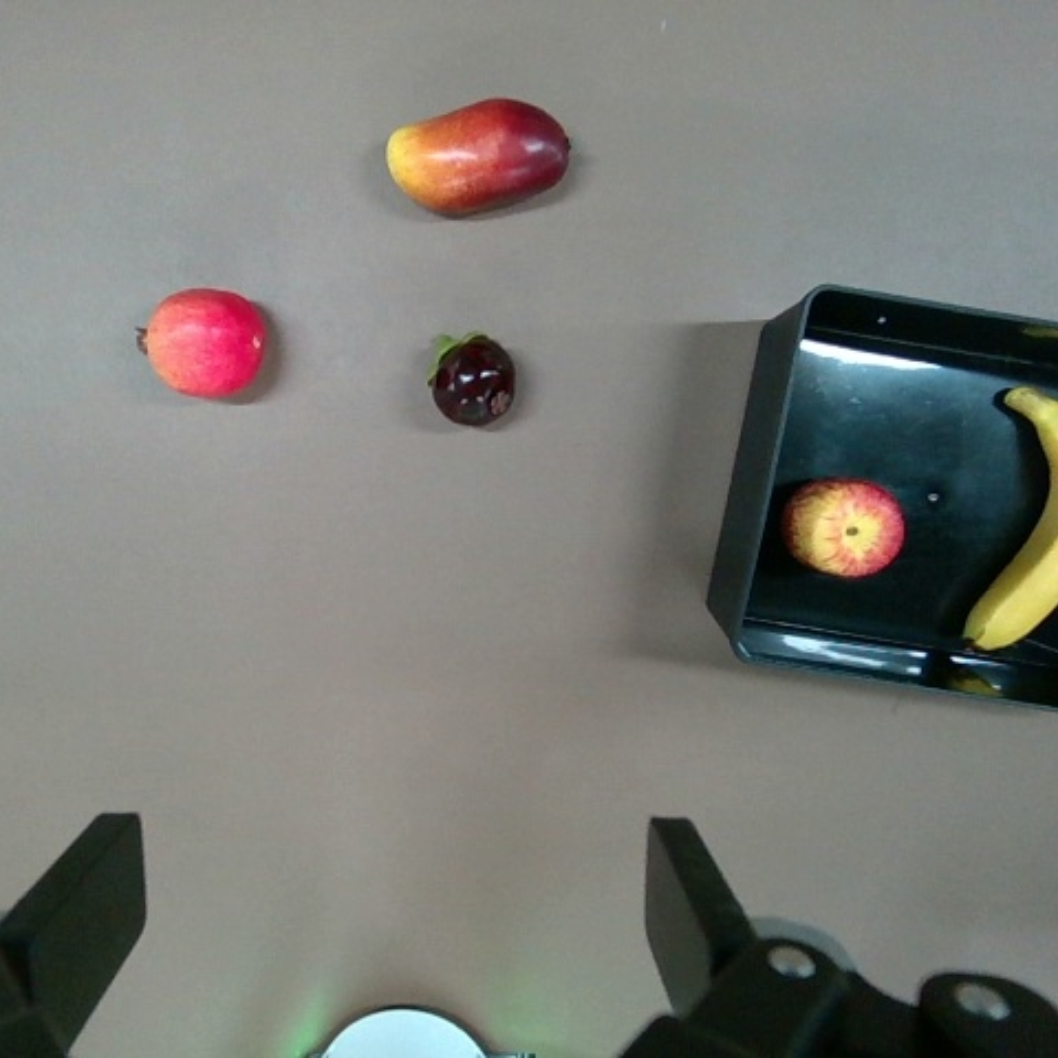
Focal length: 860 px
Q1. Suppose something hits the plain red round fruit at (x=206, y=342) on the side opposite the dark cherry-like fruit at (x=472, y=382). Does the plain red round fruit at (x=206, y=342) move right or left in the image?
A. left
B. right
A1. B

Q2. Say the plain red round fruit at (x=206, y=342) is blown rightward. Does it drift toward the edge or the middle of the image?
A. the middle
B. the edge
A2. A

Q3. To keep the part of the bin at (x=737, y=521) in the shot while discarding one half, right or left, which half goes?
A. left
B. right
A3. A

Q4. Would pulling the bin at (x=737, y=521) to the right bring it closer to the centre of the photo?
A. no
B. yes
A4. A

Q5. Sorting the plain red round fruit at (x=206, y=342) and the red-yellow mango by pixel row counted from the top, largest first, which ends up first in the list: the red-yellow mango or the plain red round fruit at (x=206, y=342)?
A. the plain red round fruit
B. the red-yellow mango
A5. A

